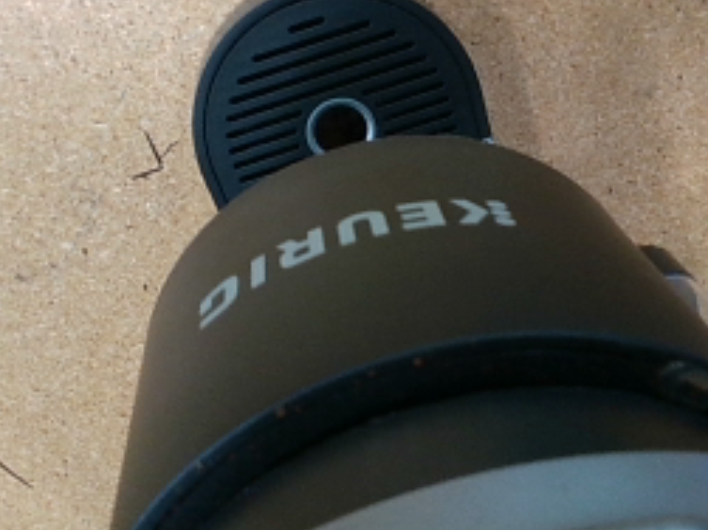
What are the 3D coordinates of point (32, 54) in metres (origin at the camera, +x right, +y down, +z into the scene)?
(-0.130, -0.085, 0.356)

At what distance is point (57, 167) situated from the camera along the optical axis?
0.38 metres

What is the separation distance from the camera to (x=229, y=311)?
141 millimetres

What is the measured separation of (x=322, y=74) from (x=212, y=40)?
0.05m

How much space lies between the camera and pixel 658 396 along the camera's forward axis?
4.70 inches

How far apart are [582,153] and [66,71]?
230mm

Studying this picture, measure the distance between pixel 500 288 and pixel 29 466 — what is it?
15.40 inches

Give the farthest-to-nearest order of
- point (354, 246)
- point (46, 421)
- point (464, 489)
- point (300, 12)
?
point (46, 421) → point (300, 12) → point (354, 246) → point (464, 489)

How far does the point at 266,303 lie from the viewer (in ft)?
0.45

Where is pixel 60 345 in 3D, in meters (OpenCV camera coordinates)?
(-0.140, 0.038, 0.420)

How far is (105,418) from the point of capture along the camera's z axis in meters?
0.44

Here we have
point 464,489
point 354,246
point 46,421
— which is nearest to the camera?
point 464,489

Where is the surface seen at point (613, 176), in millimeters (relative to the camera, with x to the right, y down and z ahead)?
(124, -42, 407)

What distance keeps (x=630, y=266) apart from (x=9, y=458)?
1.273ft

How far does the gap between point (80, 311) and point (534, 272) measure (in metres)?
0.33

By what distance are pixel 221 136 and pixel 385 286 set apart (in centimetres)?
23.4

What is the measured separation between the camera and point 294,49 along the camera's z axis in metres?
0.34

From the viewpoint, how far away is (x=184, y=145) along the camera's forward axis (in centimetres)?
37.9

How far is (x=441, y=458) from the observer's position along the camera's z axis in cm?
10.7

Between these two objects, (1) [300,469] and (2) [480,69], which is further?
(2) [480,69]

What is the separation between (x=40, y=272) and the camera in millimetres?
401

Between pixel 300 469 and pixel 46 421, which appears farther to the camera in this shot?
pixel 46 421
